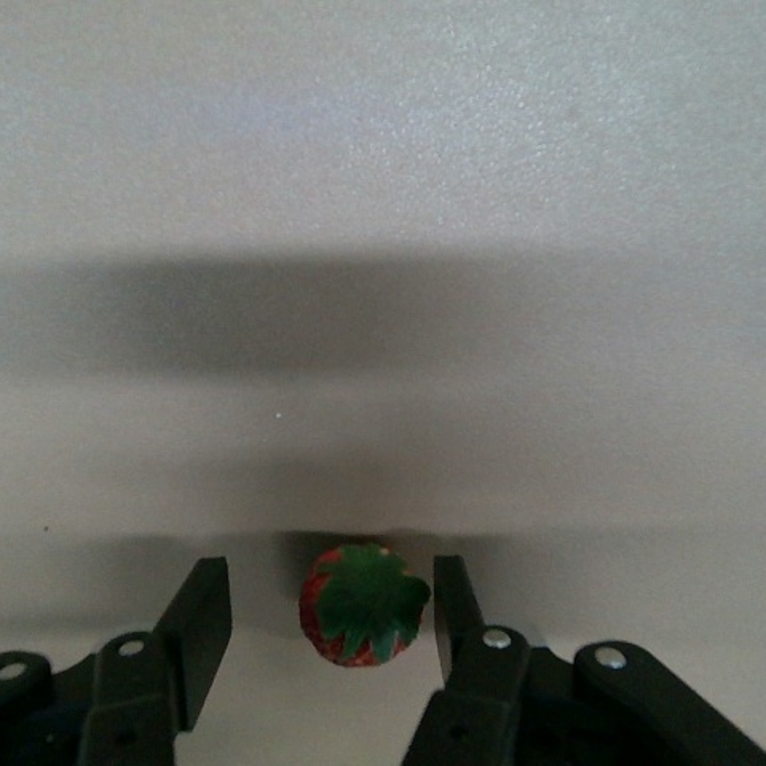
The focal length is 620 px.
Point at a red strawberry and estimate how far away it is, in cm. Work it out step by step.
Position in the image: (361, 602)
Opposite edges: (315, 561), (402, 648)
Apparent size = sqrt((402 - 315)^2 + (648 - 561)^2) = 123 px
Physical size: about 2.9 cm
Depth = focal length * physical size / apparent size = 620 * 2.9 / 123 = 14.6 cm
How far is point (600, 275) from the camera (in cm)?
14.3
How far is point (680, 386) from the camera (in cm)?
14.8
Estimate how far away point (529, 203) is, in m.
0.142
